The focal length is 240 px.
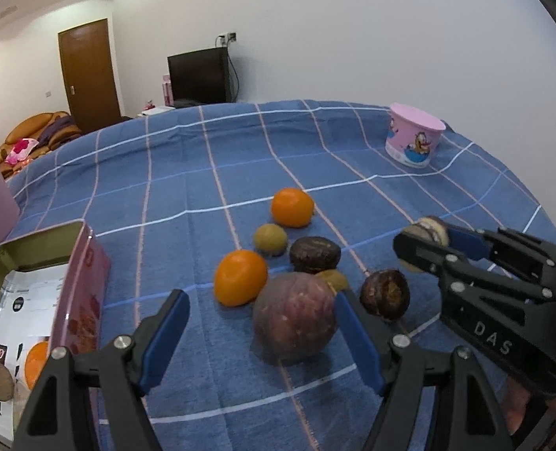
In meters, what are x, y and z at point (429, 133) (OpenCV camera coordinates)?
(0.237, -0.142, 0.299)

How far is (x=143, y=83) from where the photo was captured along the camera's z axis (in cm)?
234.8

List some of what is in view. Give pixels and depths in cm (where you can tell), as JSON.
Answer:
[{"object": "orange", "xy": [38, 359]}, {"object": "open pink tin", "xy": [71, 261], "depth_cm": 11.9}, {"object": "large purple fruit", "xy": [294, 318], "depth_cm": 11.0}]

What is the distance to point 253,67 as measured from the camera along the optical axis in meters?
1.30

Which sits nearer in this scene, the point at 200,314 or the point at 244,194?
the point at 200,314

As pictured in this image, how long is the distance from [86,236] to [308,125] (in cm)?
34.5

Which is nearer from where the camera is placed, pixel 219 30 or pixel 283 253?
pixel 283 253

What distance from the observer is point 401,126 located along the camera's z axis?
32.1 centimetres

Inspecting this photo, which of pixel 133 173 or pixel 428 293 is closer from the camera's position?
pixel 428 293

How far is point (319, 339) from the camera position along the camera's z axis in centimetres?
11.2

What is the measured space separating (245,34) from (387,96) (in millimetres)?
989

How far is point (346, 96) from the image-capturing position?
3.376ft

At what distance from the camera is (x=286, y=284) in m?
0.12

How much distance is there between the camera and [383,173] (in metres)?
0.32

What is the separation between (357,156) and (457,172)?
0.631ft

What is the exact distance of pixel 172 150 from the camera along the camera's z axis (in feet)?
1.03

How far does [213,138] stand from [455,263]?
1.096ft

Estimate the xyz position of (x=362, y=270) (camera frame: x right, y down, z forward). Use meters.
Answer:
(0.069, 0.036, 0.184)
